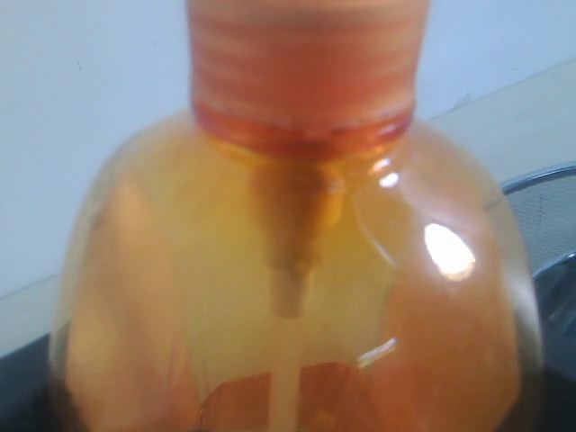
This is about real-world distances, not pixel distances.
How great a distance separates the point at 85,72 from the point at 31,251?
7.70 inches

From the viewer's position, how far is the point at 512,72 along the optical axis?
1.489 feet

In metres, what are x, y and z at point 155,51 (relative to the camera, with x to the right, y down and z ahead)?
(-0.106, -0.117, 0.362)

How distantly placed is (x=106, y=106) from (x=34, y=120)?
58 millimetres

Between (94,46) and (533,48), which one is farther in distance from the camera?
(533,48)

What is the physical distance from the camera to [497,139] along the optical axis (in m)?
0.409

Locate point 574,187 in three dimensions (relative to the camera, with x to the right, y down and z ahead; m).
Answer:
(0.157, -0.005, 0.243)

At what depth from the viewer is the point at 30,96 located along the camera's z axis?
0.361 metres

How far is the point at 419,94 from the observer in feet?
1.467

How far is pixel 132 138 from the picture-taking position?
1.310 feet

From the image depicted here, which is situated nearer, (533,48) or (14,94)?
(14,94)

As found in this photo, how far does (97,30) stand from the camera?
0.344 m

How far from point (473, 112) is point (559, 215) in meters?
0.232

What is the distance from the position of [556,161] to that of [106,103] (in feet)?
1.228

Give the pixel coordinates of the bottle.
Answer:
(297, 271)

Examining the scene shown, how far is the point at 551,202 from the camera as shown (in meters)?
0.247

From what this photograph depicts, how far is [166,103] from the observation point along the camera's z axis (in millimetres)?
388

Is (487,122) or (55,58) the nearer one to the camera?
(55,58)
